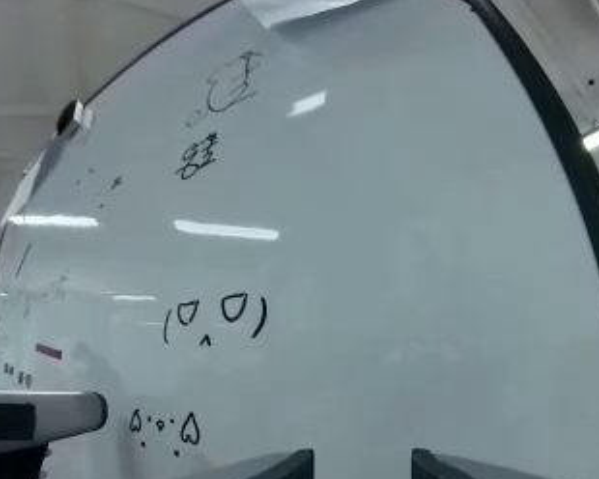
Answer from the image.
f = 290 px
[request] Please tell me whether point column 277, row 205 or point column 503, row 238 is farther from the camera. Return JSON.
[reply] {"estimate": "point column 277, row 205"}
[request] Point column 503, row 238 to point column 447, row 259, how far? [cm] Return JSON.
[reply] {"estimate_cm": 3.2}
[request] Depth estimate for point column 439, row 468, please. [cm] Return JSON.
[reply] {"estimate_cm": 6.7}
[request] Could you check if point column 447, row 259 is closer to the camera than 6 cm? Return JSON.
[reply] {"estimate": false}
[request] Checking: how far is point column 433, row 39 from my camera right now? [cm] Return JSON.
[reply] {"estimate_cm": 21.5}
